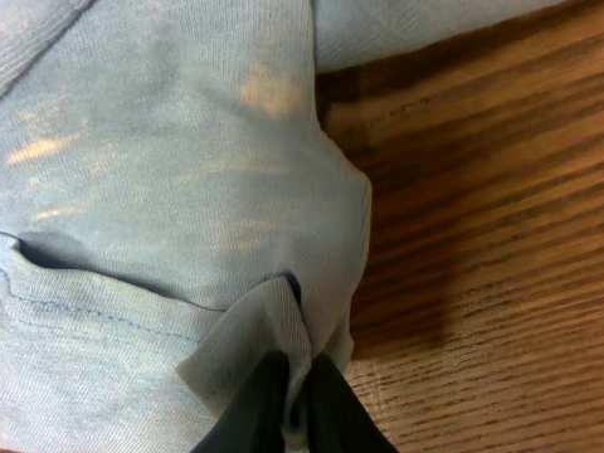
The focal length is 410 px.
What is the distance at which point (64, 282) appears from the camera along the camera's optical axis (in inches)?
3.88

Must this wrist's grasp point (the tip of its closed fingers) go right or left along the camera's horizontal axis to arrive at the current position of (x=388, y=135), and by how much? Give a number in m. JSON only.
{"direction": "right", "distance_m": 0.020}

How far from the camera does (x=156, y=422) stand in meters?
0.11

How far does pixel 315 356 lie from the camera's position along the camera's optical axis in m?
0.09

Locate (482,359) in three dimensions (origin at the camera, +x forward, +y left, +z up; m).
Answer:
(0.099, -0.044, -0.032)

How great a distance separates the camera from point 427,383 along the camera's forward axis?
102mm

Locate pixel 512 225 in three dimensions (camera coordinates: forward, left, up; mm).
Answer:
(90, -46, 0)

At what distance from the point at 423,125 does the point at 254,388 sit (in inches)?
2.45

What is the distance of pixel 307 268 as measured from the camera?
0.299 feet

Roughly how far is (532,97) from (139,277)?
0.10 metres

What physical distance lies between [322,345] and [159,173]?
5.4 cm

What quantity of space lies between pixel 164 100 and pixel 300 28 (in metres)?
0.03

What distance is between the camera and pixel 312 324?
92 millimetres

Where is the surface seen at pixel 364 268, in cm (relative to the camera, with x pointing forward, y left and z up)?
(9.4, -1.4, -1.0)

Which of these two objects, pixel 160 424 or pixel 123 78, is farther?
pixel 160 424

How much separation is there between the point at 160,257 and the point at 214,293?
15 mm

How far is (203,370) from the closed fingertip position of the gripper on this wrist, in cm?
2.3

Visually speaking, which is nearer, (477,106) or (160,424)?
(477,106)

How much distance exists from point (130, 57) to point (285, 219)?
4.6 centimetres

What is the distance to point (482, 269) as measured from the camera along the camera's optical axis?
94 millimetres

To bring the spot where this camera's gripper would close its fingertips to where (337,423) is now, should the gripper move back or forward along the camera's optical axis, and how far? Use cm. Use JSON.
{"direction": "back", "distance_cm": 3.4}

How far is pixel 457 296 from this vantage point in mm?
96

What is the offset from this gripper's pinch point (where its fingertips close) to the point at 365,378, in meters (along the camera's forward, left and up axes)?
(0.009, -0.018, -0.004)

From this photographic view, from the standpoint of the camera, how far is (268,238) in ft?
0.30
